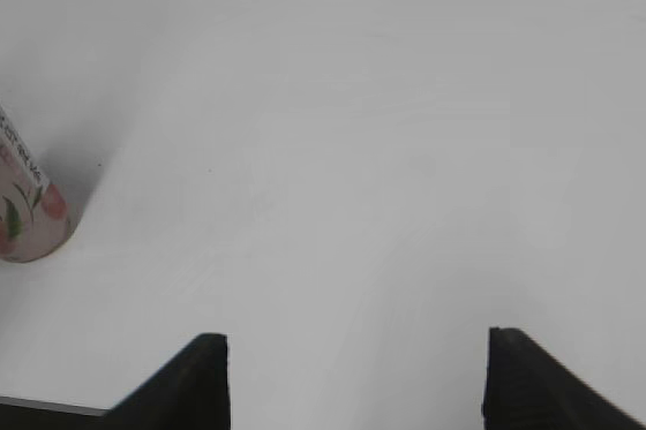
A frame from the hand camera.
Q: Tell me the gap between the fingertips and the bottle.
A: Something like 14.4 inches.
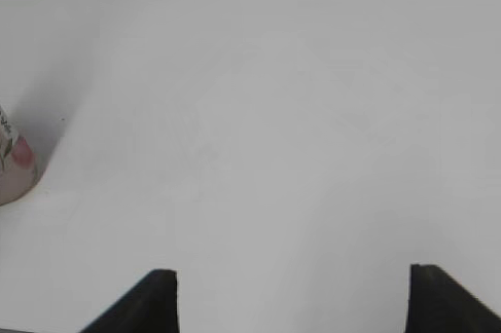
Q: Tell me the gap between the fingertips and the bottle.
A: Something like 14.4 inches.
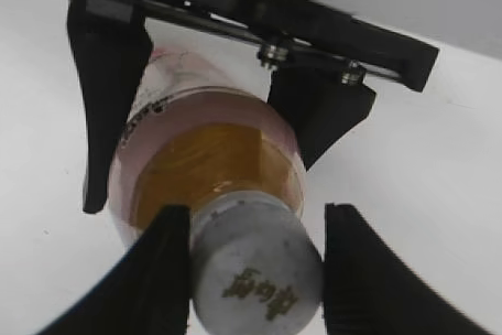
Q: Tell me the gap between the fingertips and the bottle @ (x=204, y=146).
A: Something like 1.3 inches.
